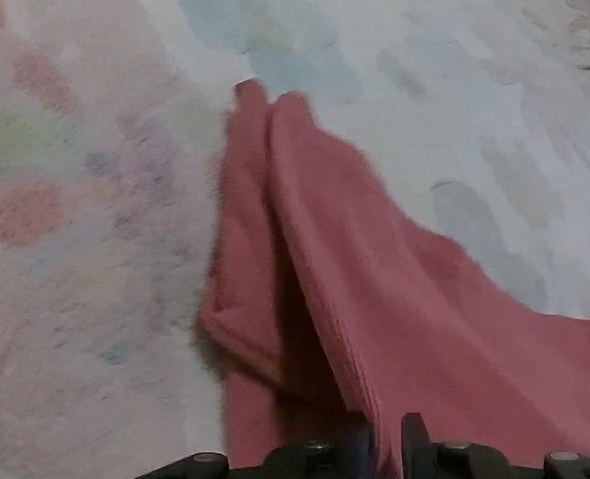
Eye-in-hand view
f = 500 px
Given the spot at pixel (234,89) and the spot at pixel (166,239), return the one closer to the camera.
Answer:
the spot at pixel (166,239)
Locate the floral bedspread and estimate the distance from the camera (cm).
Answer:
(56,194), 17 cm
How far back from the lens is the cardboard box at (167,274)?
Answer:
No cardboard box in view, so I can't say.
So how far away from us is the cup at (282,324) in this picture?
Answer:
No cup in view, so I can't say.
